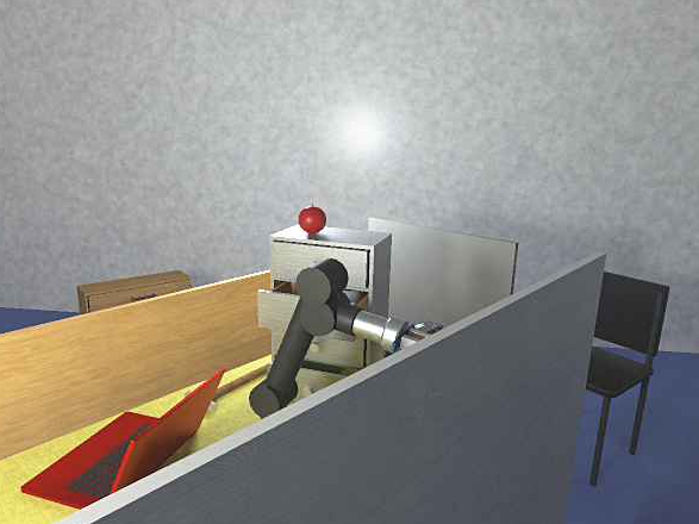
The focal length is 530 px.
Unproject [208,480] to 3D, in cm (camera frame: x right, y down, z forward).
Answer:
(-12.5, 19.5, 46.6)

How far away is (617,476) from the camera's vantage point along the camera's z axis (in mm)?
2370

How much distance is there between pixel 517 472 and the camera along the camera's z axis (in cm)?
109.6

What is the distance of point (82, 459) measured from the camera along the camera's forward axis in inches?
46.42

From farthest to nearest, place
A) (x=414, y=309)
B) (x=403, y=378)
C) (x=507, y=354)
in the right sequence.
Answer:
1. (x=414, y=309)
2. (x=507, y=354)
3. (x=403, y=378)

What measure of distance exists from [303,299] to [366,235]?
48.5cm

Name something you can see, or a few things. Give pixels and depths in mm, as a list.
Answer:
- laptop [110,444]: 1234 mm

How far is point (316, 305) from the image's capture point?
3.303ft

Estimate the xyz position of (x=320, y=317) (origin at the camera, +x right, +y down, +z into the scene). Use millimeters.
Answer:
(-55, 108, 1020)

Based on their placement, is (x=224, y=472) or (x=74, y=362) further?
(x=74, y=362)

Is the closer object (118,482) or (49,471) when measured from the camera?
(118,482)

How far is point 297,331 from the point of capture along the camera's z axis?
1.05 m

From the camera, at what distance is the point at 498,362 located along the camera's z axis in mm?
910

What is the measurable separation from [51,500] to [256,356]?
2.914 feet

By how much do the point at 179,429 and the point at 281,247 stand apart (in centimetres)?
51.4

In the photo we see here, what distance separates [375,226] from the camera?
2.02 m

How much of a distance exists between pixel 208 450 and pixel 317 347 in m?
0.93

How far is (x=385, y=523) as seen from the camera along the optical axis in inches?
28.28
